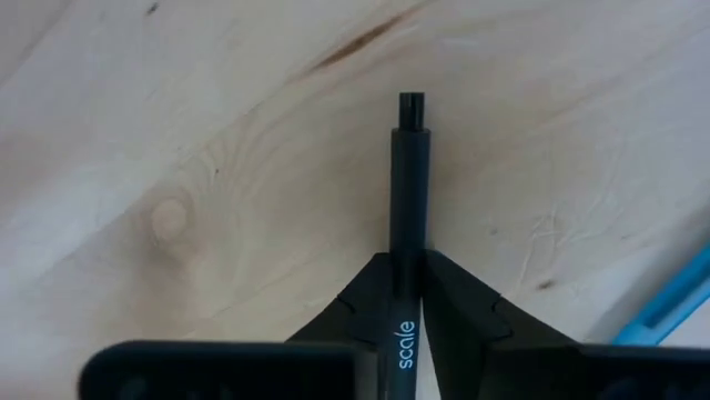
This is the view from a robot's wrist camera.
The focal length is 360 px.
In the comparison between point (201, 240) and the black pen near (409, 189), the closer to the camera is the black pen near (409, 189).
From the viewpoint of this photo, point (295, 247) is 0.12 m away.
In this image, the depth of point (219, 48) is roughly 0.10 m.
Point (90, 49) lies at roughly 0.11 m from the camera.
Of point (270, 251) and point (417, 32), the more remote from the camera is point (270, 251).
